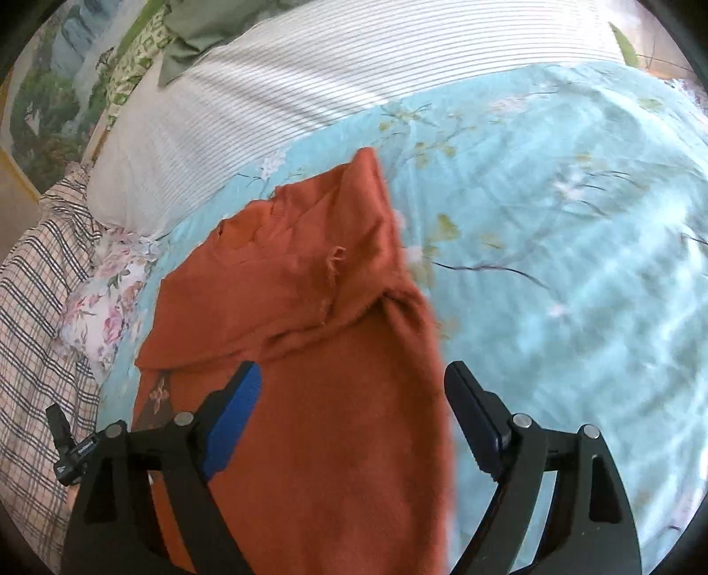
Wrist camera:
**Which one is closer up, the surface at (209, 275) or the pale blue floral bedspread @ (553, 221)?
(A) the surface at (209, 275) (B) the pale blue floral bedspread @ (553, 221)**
B

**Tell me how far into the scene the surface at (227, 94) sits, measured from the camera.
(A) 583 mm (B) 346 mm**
B

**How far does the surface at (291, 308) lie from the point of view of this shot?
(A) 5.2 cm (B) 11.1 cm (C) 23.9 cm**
C

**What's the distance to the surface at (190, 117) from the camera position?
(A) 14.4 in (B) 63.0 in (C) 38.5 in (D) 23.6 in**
A

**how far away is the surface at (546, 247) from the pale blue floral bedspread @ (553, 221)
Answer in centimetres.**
2.5 cm.

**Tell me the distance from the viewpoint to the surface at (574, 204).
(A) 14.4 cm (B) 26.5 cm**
A

